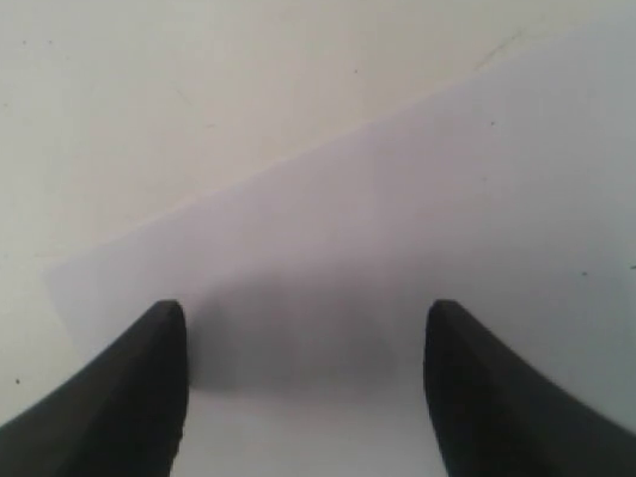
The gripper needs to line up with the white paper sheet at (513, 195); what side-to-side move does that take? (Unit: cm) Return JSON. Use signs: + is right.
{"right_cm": 4.9}
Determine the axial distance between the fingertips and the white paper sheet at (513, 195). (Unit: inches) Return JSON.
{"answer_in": 1.2}
